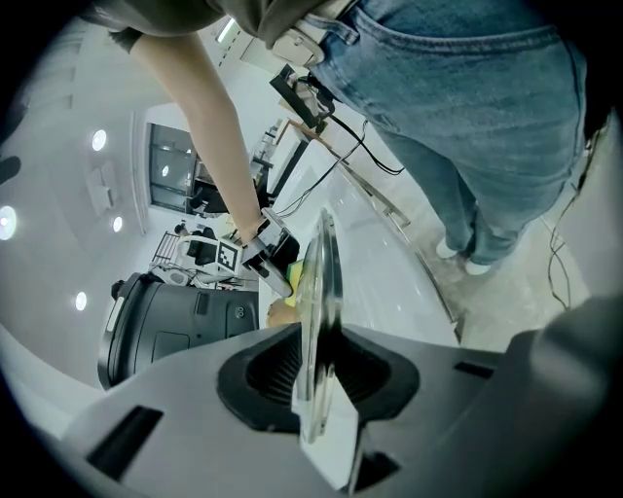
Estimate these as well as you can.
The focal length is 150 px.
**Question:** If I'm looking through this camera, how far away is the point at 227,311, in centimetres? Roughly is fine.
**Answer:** Estimated at 53 centimetres.

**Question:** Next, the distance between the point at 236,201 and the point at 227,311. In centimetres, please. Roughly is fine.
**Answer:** The distance is about 49 centimetres.

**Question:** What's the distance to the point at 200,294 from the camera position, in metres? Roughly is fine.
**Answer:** Close to 0.52 metres.

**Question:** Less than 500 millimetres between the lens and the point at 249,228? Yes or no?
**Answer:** Yes

